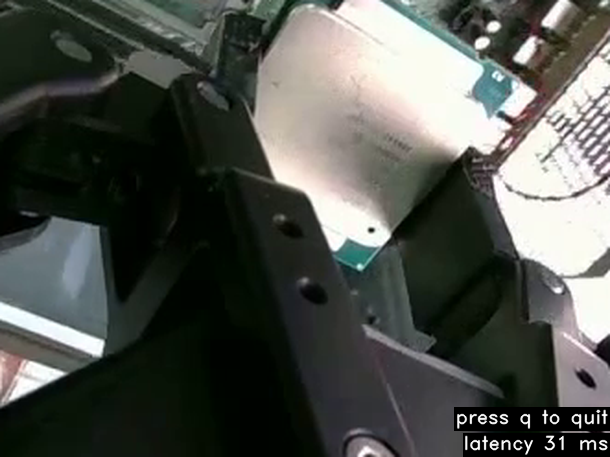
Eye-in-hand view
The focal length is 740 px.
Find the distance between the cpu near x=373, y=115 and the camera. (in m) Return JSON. {"value_m": 0.146}
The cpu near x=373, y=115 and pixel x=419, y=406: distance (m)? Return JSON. {"value_m": 0.072}
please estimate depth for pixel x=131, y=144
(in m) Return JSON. {"value_m": 0.109}
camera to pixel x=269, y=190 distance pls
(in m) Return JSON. {"value_m": 0.095}
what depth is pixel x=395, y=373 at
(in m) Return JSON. {"value_m": 0.091}
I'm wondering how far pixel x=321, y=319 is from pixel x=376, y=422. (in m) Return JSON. {"value_m": 0.014}
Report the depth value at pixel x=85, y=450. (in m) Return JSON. {"value_m": 0.063}
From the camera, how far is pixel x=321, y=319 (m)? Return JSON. {"value_m": 0.080}
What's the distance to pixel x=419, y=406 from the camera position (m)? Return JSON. {"value_m": 0.089}
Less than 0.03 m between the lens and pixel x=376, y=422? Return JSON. {"value": false}
